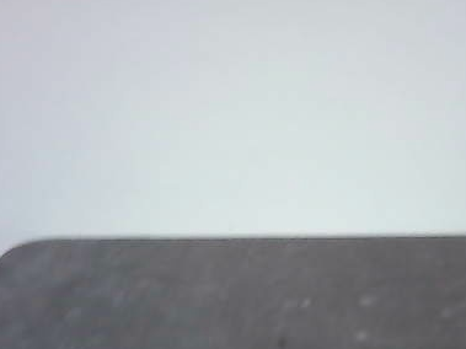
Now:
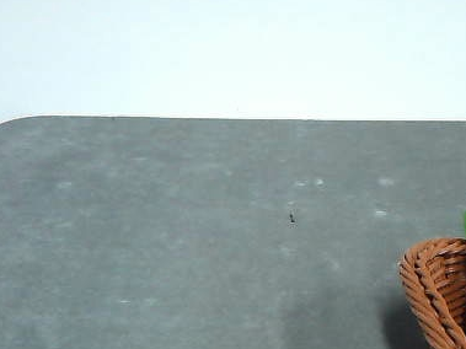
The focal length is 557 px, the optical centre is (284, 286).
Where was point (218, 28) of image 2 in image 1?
[214, 162]
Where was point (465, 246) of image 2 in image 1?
out of view
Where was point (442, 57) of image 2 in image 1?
[414, 182]
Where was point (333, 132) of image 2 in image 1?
[319, 249]
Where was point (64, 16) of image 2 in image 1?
[76, 154]
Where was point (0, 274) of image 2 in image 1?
out of view
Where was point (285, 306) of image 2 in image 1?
out of view
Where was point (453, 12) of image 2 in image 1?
[422, 146]
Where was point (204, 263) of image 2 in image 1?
out of view
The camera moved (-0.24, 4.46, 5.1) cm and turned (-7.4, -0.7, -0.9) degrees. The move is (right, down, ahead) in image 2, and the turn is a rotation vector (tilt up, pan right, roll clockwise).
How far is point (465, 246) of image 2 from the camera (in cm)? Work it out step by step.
In image 1: out of view, so can't triangulate
Depth by eye ~ 30.7 cm
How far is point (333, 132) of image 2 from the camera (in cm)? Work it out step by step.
In image 1: (319, 249)
Lens distortion: small
With the camera's turn undone = (319, 249) rotated by (7.4, 0.7, 0.9) degrees = (328, 176)
Shift in y = 176 - 132 = 44 px
Pixels from centre = 176 - 286 = -110 px
Depth = (focal length * move down - pixels from centre * move ahead) / shift = (557 * 4.46 - (-110) * 5.1) / 44 = (2484.22 - (-561)) / 44 = 3045.22 / 44 = 69.2 cm
